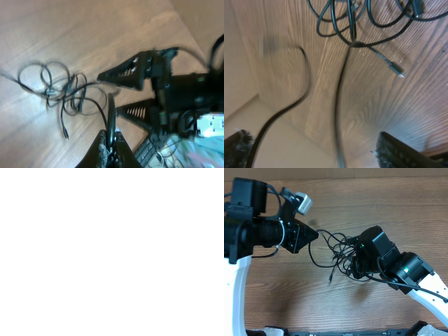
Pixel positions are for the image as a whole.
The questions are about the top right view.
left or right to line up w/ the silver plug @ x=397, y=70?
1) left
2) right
2
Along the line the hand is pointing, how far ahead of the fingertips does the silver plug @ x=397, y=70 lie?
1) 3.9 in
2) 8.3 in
2
